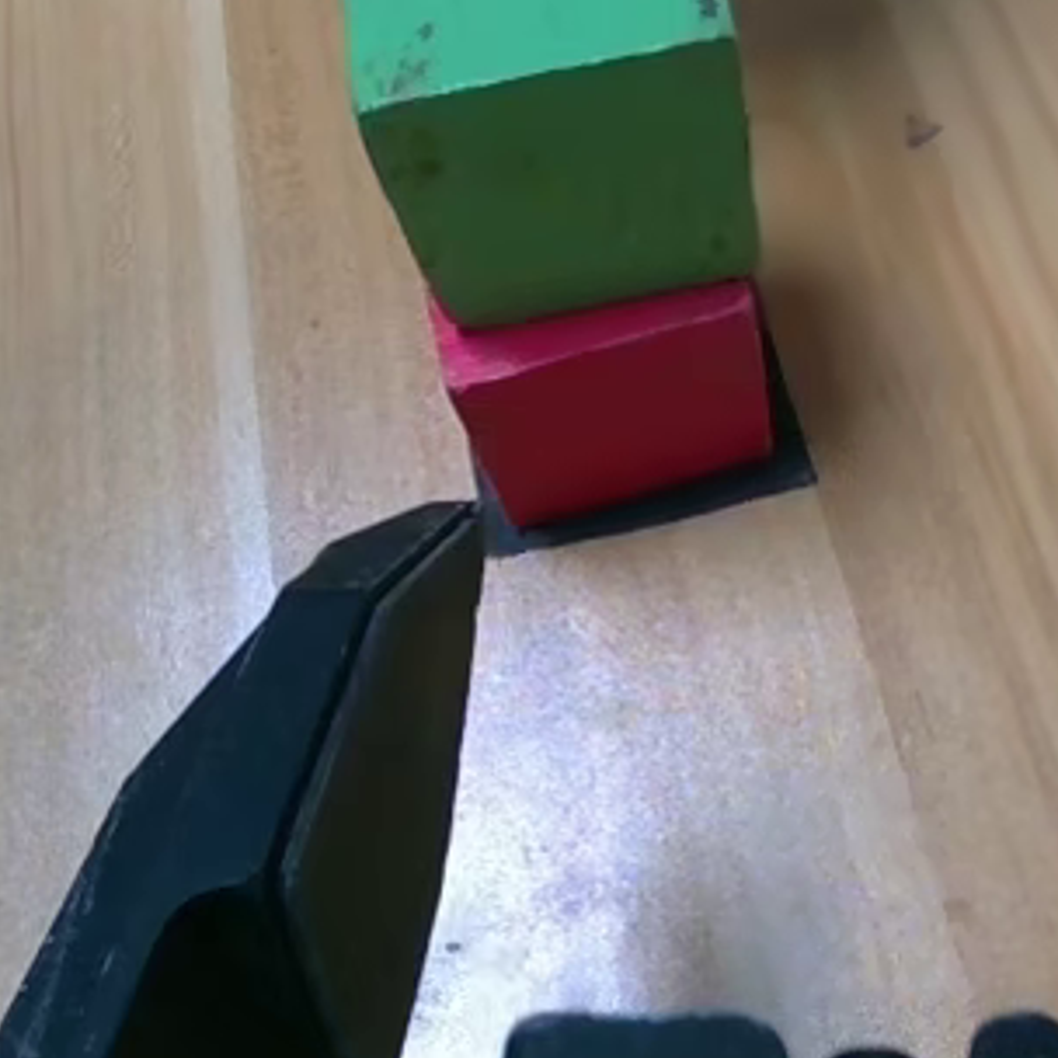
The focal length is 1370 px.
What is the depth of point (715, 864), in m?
0.18
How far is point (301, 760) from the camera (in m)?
0.09
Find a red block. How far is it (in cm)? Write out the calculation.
Location: (596, 408)
Edges: (459, 417), (763, 378)
Apparent span = √((763 − 459)² + (417 − 378)²) = 306 px
Physical span ≈ 4.1 cm
Depth = focal length × physical span ÷ apparent span = 1370 × 4.1 ÷ 306 = 18.4 cm
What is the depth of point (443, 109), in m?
0.14
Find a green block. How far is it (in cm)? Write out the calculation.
Location: (544, 60)
Edges: (357, 103), (732, 28)
Apparent span = √((732 − 357)² + (103 − 28)²) = 382 px
Physical span ≈ 3.9 cm
Depth = focal length × physical span ÷ apparent span = 1370 × 3.9 ÷ 382 = 14.0 cm
